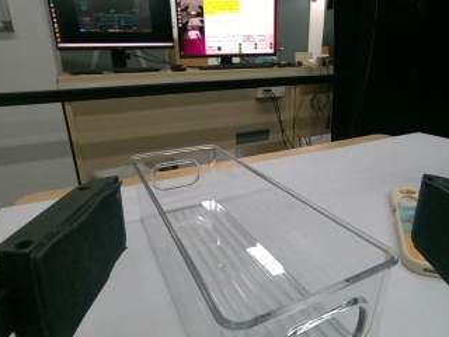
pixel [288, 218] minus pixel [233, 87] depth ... -1.02 m.
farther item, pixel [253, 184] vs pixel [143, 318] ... Pixel [253, 184].
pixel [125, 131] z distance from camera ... 1.45 m.
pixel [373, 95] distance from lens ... 1.60 m.
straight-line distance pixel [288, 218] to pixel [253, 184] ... 0.05 m.
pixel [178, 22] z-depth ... 1.77 m.
